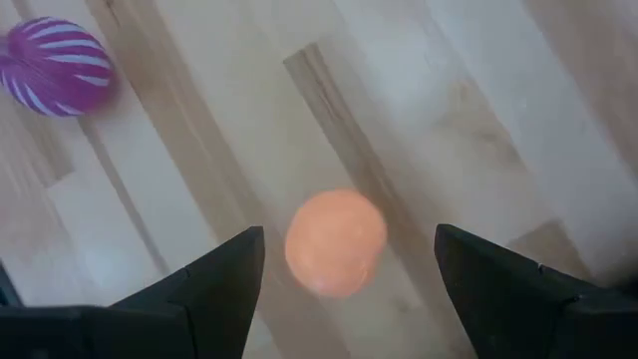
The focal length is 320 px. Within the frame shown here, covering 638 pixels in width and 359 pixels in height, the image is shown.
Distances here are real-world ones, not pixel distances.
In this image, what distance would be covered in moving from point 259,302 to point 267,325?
0.01 meters

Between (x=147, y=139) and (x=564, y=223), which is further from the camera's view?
(x=147, y=139)

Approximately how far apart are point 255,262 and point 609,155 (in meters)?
0.19

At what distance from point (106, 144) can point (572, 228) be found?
28.1 cm

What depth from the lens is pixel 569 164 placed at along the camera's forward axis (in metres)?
0.17

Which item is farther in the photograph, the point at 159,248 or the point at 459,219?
the point at 159,248

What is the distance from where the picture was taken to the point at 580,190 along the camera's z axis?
0.571ft

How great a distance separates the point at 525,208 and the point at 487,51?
0.09 m

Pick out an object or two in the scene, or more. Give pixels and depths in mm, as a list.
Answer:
- orange ball (336, 242): 149 mm

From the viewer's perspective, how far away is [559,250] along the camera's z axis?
0.18m

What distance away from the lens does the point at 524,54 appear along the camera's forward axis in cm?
17.6

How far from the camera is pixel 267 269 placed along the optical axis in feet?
0.64

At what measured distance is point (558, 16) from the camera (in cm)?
17.3

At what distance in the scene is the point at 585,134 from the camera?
0.568 feet

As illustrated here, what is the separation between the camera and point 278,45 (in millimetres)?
192

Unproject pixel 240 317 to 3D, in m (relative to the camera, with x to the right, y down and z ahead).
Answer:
(-0.020, 0.035, 0.083)

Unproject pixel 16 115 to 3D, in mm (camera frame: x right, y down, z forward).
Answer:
(-202, -44, 215)

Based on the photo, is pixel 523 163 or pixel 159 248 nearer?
pixel 523 163
